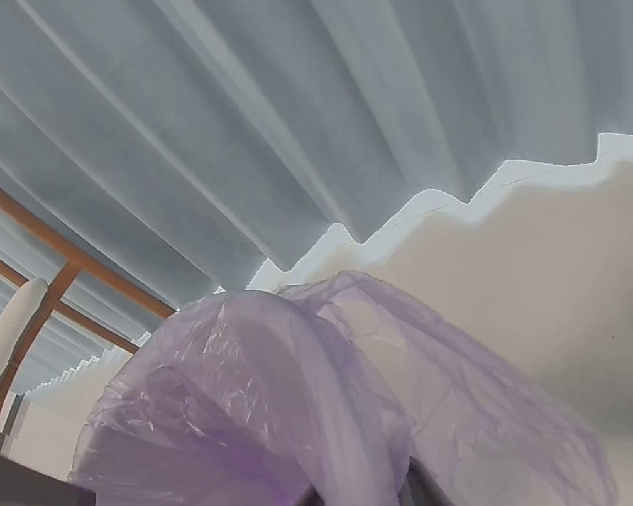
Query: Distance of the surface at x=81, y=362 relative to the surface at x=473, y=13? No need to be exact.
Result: 200 cm
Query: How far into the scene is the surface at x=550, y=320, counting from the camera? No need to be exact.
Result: 35 cm
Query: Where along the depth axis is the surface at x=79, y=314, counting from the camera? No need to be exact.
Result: 76 cm
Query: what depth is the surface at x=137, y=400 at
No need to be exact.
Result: 16 cm
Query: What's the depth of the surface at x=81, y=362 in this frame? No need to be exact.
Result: 145 cm
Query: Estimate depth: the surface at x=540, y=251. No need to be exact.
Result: 43 cm
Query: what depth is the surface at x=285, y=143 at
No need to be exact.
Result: 52 cm
